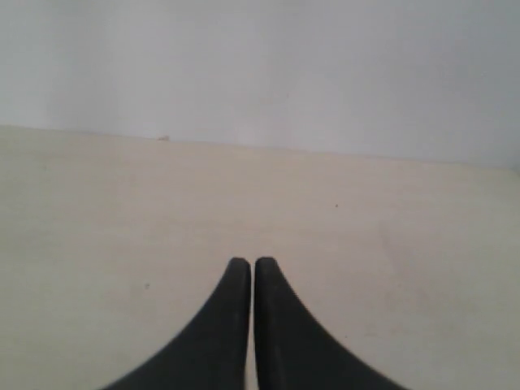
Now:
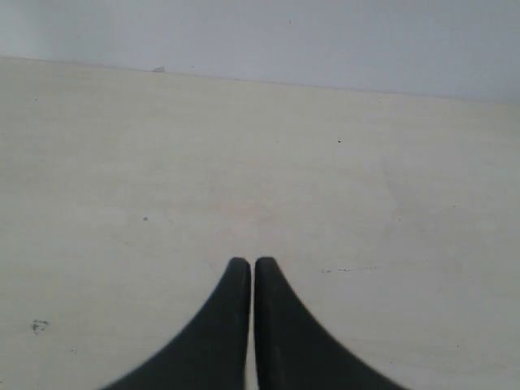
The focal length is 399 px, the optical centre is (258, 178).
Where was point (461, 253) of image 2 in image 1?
[454, 324]
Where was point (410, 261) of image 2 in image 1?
[404, 332]
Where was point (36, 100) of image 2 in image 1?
[41, 170]
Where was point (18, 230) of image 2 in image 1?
[17, 303]
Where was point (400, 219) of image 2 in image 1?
[393, 289]
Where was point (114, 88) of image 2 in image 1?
[117, 158]
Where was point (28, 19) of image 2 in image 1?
[39, 94]
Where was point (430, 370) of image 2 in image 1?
out of view
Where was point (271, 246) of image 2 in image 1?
hidden
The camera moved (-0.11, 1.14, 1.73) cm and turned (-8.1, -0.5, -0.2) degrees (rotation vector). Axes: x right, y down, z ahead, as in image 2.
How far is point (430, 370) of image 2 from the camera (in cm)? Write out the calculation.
Match in image 1: out of view, so can't triangulate
Depth ≈ 24.6 cm
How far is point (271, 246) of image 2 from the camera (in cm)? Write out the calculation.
Match in image 1: hidden, so can't triangulate
Depth ≈ 31.9 cm
